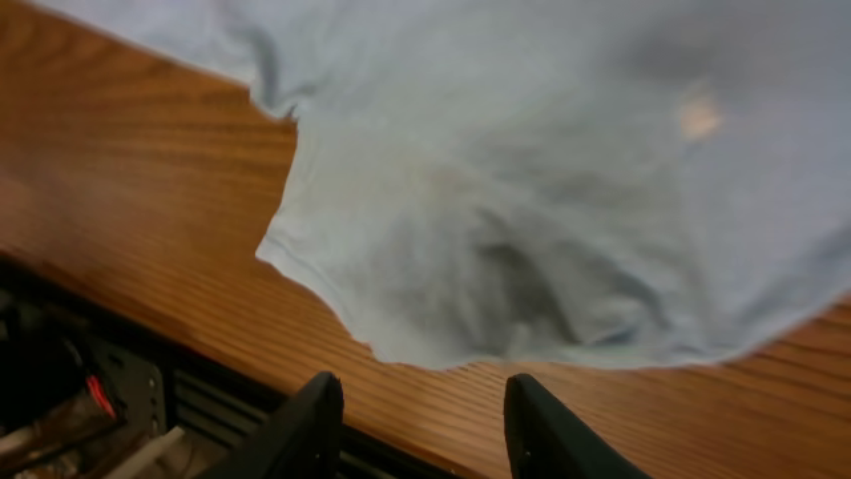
**need to line the fingers up with the T-shirt at (568, 190), which way, left or right?**
right

**Looking at this photo, what's the depth of the T-shirt at (568, 190) (millimeters)?**
approximately 187 millimeters

**Up or down, and how much, to bring the fingers in line with the T-shirt at (568, 190) in the wrist camera picture (millimeters)?**
up: 12 millimeters

